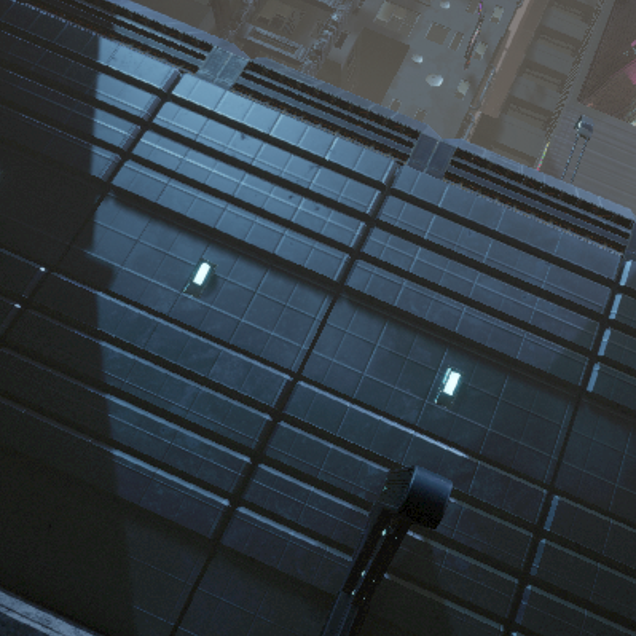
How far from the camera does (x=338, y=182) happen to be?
12.5 metres

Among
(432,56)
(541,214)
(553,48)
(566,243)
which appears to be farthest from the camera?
(553,48)

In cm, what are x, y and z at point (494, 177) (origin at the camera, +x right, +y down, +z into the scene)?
(464, -362, 1307)

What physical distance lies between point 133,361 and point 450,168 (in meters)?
8.97

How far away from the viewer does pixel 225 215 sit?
12.3 meters

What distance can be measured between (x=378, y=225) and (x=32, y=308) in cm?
796

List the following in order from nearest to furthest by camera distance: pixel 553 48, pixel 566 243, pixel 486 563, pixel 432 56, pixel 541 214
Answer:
pixel 486 563 → pixel 566 243 → pixel 541 214 → pixel 432 56 → pixel 553 48

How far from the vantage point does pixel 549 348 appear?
1111 cm

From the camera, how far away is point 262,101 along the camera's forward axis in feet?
46.4

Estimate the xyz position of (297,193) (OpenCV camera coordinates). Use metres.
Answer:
(-0.43, -2.95, 12.56)

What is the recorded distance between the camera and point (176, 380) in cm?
1111

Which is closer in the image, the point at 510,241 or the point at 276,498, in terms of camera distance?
the point at 276,498

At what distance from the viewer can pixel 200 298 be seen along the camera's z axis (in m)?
11.9

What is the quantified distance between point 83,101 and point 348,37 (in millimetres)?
20987

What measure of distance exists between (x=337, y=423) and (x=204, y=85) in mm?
9079

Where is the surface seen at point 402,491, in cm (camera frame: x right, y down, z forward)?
(128, 261, 740)

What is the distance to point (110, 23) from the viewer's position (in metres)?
14.7

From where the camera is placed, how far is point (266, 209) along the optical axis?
1234 cm

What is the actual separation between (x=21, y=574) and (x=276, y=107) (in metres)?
12.0

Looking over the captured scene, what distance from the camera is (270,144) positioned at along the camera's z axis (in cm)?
1299

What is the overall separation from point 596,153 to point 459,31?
1120 centimetres

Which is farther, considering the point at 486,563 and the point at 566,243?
the point at 566,243

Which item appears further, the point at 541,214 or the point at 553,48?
the point at 553,48
